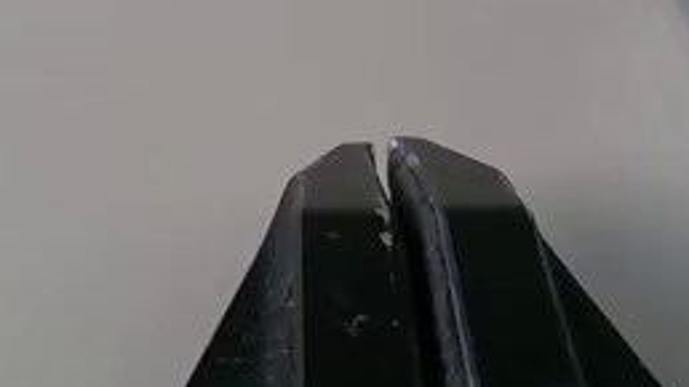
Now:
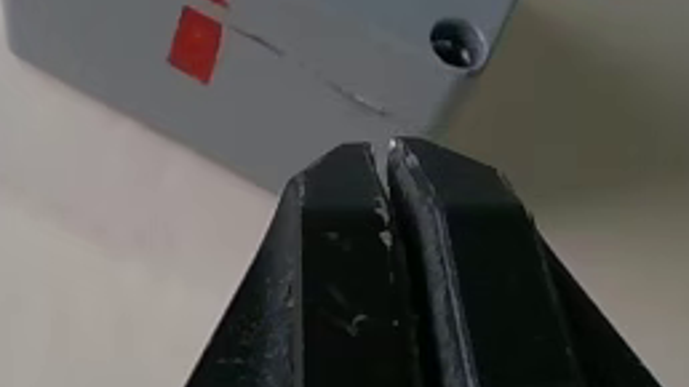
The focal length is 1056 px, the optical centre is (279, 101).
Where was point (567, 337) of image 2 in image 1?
on the gripper
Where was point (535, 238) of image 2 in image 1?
on the gripper
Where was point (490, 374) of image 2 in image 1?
on the gripper
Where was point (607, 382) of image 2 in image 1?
on the gripper
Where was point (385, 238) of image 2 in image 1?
on the gripper
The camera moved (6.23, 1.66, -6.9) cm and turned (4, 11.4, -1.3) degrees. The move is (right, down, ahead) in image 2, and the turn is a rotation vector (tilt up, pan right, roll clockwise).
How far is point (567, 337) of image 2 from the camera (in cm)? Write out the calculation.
Same point in image 1: it moves with the camera, so can't triangulate
Depth by eye: about 6.6 cm
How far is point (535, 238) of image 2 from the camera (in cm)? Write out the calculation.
Same point in image 1: it moves with the camera, so can't triangulate
Depth by eye: about 7.3 cm
